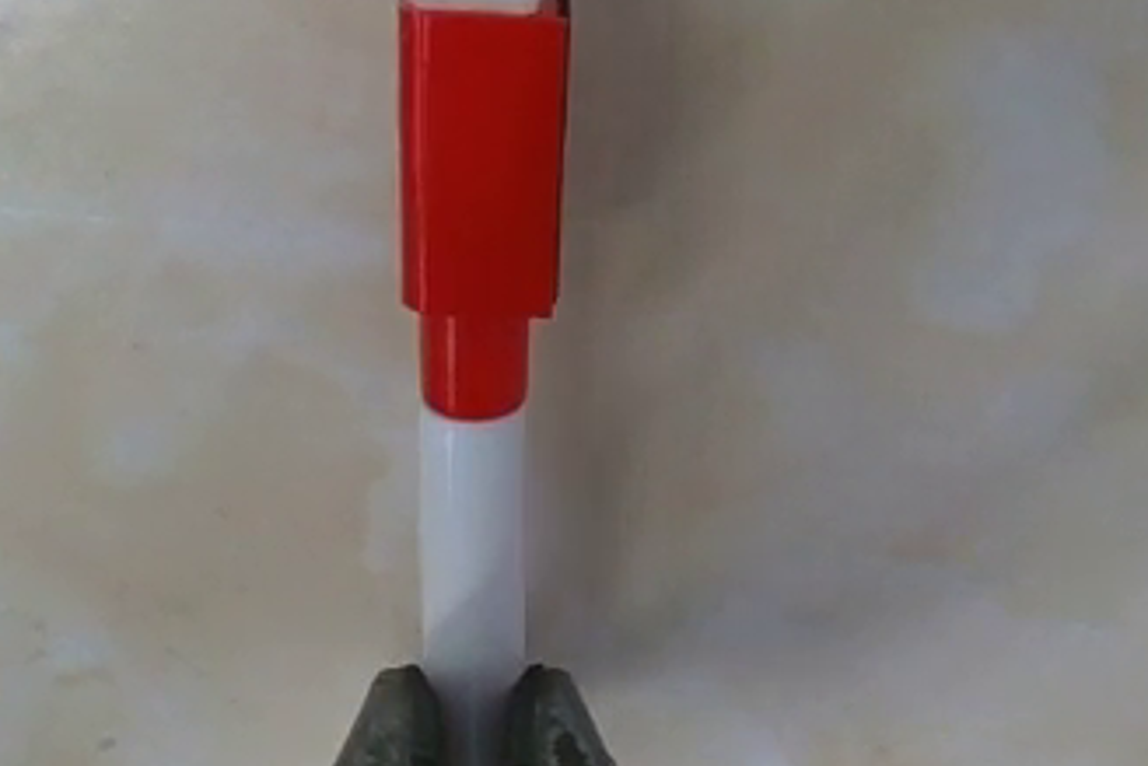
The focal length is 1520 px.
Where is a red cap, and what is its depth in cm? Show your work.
Location: (481, 57)
Endpoints: (404, 197), (558, 197)
Size in the image = 558 - 404 = 154 px
Real size ≈ 1.1 cm
Depth = focal length * real size / size in the image = 1520 * 1.1 / 154 = 10.9 cm
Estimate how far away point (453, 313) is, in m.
0.116
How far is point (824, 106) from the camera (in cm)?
12.6
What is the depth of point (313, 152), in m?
0.130
